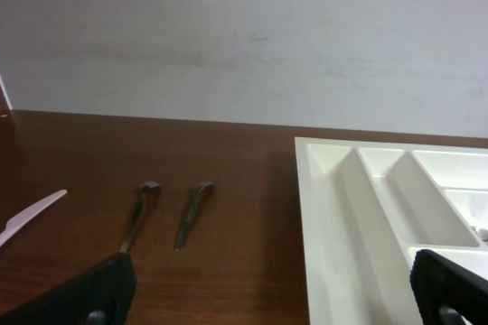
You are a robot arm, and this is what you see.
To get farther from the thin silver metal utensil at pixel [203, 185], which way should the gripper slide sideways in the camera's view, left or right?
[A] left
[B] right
[B]
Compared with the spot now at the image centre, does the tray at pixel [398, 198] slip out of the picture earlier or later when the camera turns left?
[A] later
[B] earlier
[B]
